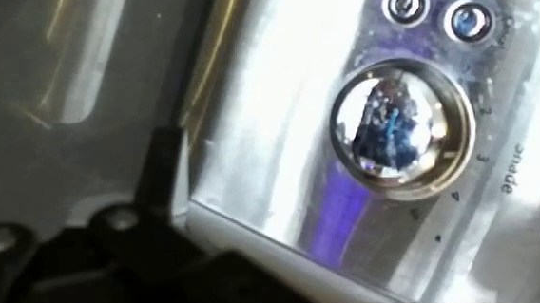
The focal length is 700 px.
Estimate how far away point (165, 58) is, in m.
0.27
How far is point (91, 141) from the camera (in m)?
0.25
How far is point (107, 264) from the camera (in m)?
0.11
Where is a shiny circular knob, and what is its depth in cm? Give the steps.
Position in the image: (401, 116)
Endpoints: (337, 96), (463, 159)
Span in pixels = sqrt((463 - 337)^2 + (159 - 96)^2) = 141 px
True span: about 4.0 cm
Depth = focal length * true span / span in pixels = 700 * 4.0 / 141 = 19.9 cm
